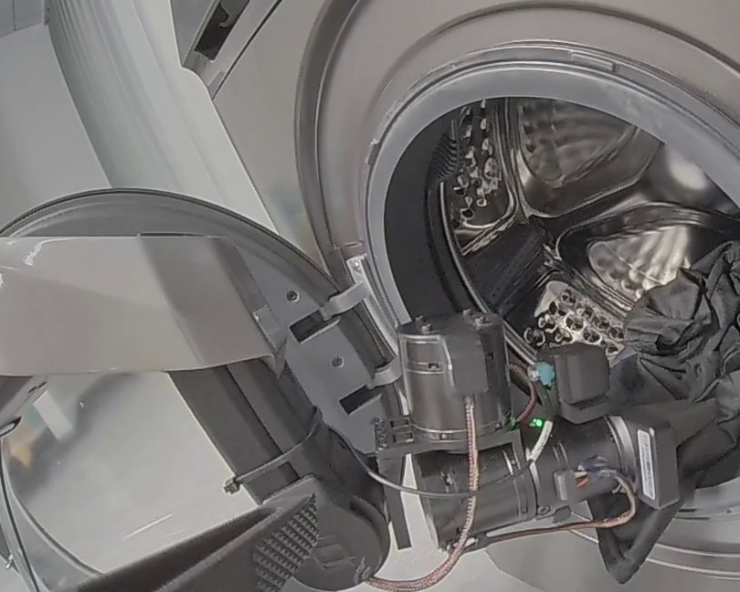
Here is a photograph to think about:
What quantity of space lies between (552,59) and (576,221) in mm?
430

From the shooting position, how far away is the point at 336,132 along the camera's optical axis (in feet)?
1.072

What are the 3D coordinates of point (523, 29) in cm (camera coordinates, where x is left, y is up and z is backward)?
(-6.0, 11.5, -17.8)

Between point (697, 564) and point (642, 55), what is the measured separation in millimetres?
358

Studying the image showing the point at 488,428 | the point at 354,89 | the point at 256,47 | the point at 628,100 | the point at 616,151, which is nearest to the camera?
the point at 628,100

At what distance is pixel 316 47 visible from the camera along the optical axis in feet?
0.921

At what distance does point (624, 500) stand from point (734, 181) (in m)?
0.200

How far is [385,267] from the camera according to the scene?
0.363 m

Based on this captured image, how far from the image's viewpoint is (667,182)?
0.424 metres

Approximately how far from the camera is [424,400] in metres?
0.246

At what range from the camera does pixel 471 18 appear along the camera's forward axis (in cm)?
19.5

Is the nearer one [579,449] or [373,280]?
[579,449]

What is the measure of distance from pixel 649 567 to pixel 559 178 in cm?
44.5

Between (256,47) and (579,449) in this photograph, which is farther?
(256,47)

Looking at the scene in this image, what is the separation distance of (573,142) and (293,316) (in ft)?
1.194

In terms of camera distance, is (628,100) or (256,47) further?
(256,47)

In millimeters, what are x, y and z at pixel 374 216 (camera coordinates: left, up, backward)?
(-2, 56, -336)

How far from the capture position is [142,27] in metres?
1.857

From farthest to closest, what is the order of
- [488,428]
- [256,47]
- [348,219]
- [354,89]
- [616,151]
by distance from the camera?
[616,151] > [348,219] > [256,47] > [354,89] > [488,428]

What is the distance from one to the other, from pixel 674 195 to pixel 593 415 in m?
0.323

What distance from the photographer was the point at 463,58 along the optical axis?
20.8 centimetres

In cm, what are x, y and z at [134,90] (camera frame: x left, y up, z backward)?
(126.5, 100.6, -233.6)

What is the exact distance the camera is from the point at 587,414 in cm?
24.4
